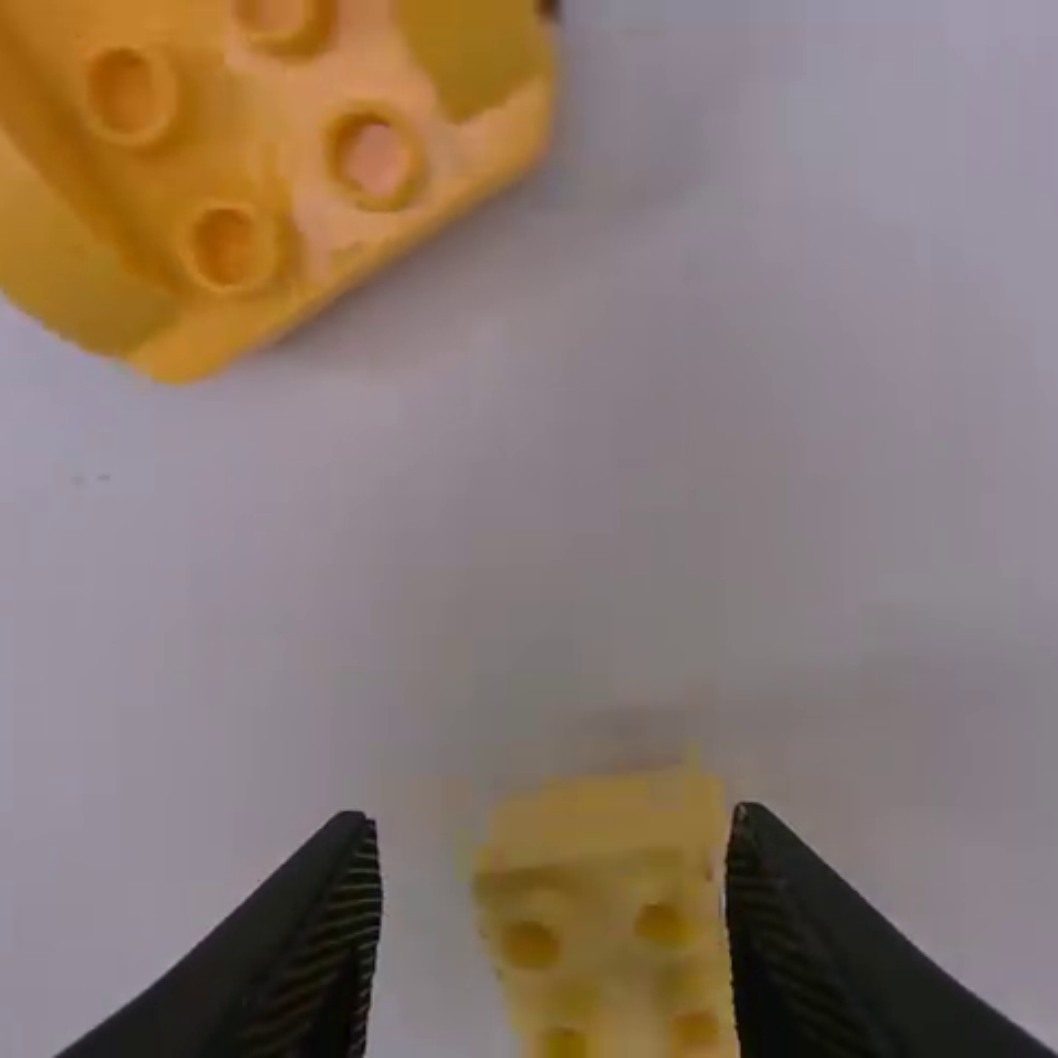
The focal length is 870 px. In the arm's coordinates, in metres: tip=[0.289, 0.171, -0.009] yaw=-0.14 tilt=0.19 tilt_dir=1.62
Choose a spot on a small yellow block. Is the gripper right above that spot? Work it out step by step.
Small yellow block: at (598, 891)
Spot straight below the gripper: (558, 734)
Gap right in the image ~ 0.005 m
Gap up in the image ~ -0.009 m
Image right, in the arm's axes = (cos(yaw), sin(yaw)) = (cos(-0.14), sin(-0.14)) = (0.990, -0.140)
Image up, in the arm's axes = (-sin(yaw), cos(yaw)) = (0.140, 0.990)
Move = gap right * image right + gap up * image up = 0.005 * (0.990, -0.140) + (-0.009) * (0.140, 0.990) = (0.004, -0.010) m
Goal = tip + move = (0.289, 0.171) + (0.004, -0.010) = (0.293, 0.161) m
Distance to move = sqrt(0.004**2 + (-0.010)**2) = 0.011 m
Lined up (within 0.02 m)? 0.011 < 0.02, so yes
